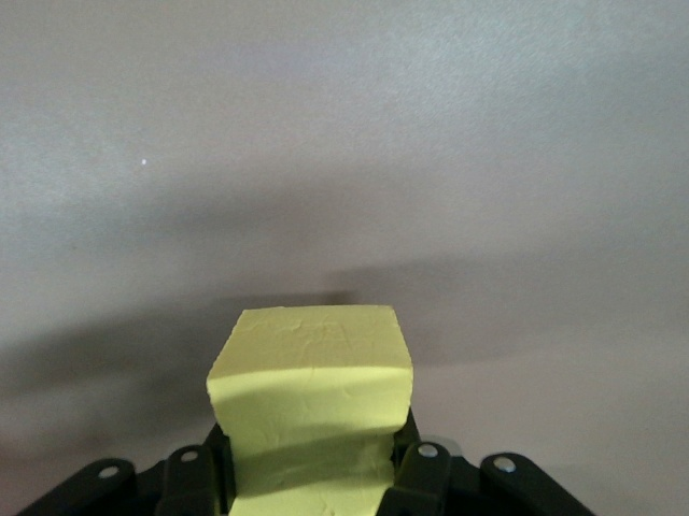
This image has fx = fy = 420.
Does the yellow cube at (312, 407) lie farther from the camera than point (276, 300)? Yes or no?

No.

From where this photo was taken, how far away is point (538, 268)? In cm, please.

Point (538, 268) sits about 21.8cm away.

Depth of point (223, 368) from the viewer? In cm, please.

Point (223, 368) sits about 12.4cm away.

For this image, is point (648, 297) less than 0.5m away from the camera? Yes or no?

Yes.

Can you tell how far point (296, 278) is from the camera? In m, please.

Maybe 0.220m.

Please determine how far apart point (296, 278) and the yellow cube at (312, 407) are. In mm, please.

My estimate is 103mm.

